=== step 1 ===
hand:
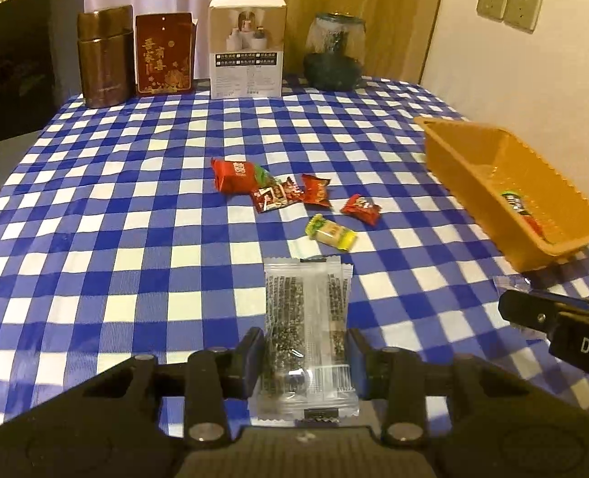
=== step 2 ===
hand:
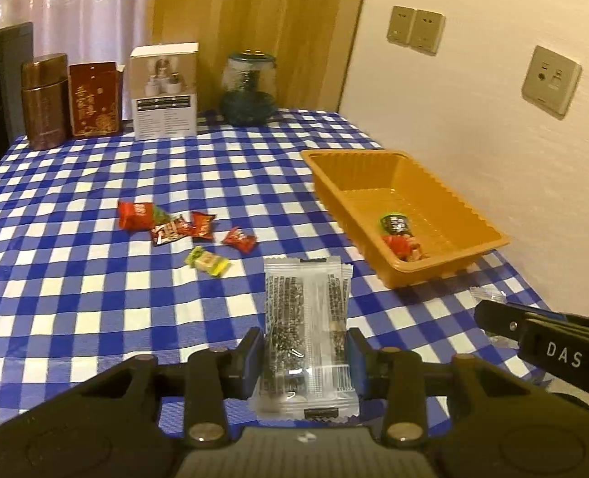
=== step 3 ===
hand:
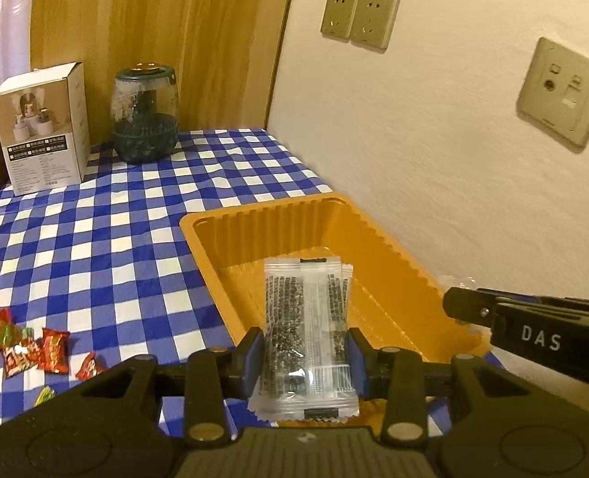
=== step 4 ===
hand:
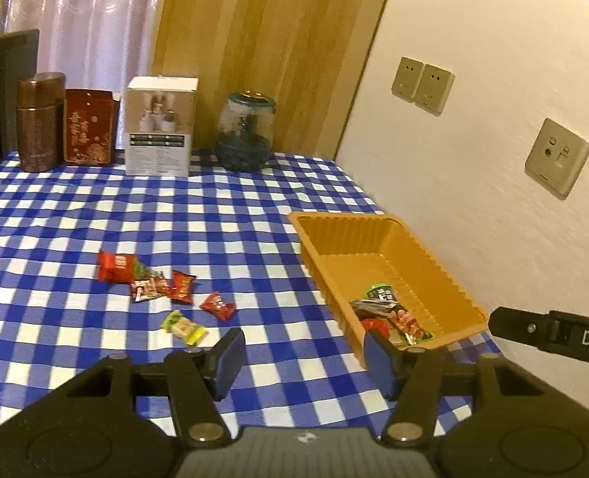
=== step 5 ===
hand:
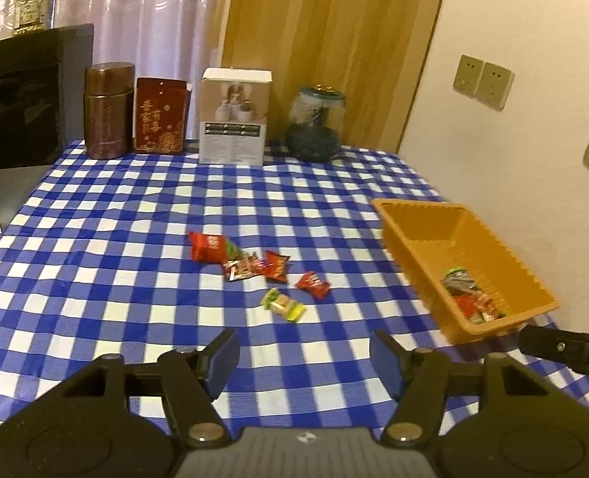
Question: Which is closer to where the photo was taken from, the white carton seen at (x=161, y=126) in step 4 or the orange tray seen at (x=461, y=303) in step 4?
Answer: the orange tray

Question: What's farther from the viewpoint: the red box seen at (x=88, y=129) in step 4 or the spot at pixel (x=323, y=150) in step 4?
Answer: the spot at pixel (x=323, y=150) in step 4

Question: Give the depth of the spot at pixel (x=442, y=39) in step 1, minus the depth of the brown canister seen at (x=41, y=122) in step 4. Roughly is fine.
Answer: 174 millimeters

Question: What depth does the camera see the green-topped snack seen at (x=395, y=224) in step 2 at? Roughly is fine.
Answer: roughly 472 millimeters

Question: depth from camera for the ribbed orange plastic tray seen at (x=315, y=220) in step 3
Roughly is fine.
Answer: roughly 427 millimeters

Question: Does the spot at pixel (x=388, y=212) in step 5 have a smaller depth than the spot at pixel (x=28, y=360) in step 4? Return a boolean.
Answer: false

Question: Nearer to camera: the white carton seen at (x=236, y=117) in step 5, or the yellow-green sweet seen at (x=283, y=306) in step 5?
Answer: the yellow-green sweet

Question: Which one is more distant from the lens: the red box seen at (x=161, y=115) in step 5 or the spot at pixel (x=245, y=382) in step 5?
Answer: the red box seen at (x=161, y=115) in step 5

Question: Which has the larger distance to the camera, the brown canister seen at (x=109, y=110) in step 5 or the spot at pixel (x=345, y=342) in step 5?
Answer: the brown canister seen at (x=109, y=110) in step 5

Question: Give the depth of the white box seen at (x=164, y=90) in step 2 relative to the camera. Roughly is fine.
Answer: roughly 588 millimeters

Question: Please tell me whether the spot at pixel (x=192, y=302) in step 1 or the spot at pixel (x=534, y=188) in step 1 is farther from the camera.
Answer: the spot at pixel (x=534, y=188) in step 1

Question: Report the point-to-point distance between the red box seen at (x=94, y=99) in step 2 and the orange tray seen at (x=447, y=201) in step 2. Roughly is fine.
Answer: roughly 695 millimeters

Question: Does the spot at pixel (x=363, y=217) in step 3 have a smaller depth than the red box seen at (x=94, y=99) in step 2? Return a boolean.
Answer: true

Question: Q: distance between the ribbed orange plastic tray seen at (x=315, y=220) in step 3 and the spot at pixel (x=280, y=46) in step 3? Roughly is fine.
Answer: roughly 453 millimeters

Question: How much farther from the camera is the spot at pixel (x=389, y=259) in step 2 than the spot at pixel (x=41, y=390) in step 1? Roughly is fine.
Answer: 154 millimeters

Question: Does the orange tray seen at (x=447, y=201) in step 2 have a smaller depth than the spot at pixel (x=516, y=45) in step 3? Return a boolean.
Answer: false

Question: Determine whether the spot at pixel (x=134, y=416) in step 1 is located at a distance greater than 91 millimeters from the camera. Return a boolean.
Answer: false

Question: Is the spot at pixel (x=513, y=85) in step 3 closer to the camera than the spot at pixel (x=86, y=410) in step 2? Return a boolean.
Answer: false

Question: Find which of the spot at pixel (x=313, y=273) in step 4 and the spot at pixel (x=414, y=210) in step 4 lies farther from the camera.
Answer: the spot at pixel (x=414, y=210) in step 4

